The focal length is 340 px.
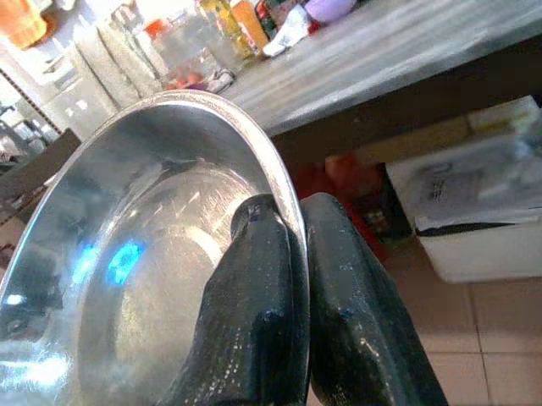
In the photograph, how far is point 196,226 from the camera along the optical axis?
15.2cm

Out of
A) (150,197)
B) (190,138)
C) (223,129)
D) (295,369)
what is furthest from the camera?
(150,197)

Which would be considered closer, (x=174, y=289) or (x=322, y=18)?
(x=174, y=289)

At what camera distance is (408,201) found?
3.184ft

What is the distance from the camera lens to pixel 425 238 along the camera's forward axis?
2.805 feet

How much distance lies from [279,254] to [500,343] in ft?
3.310

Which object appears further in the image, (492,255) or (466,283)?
(466,283)

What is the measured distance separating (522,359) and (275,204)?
99.4 cm

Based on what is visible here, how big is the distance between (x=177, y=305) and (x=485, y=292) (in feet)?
3.366

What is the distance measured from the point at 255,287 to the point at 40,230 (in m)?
0.157

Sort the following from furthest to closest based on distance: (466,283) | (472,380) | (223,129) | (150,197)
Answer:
(466,283)
(472,380)
(150,197)
(223,129)

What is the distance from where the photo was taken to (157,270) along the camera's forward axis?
0.160 meters

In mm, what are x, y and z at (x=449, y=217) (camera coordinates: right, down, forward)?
(457, 48, 865)

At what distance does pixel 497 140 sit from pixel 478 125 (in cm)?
6.7

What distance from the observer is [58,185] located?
0.167 metres

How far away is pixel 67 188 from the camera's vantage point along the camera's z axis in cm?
16.9

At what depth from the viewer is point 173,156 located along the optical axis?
0.162m

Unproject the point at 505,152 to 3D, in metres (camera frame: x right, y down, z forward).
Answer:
(0.635, -0.125, 0.913)

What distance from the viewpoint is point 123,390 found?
15.0 centimetres

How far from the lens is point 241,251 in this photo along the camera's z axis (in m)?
0.069

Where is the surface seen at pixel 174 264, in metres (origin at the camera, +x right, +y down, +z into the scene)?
(-0.043, 0.030, 0.154)

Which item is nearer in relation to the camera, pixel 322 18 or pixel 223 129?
pixel 223 129

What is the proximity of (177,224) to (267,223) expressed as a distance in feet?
0.311
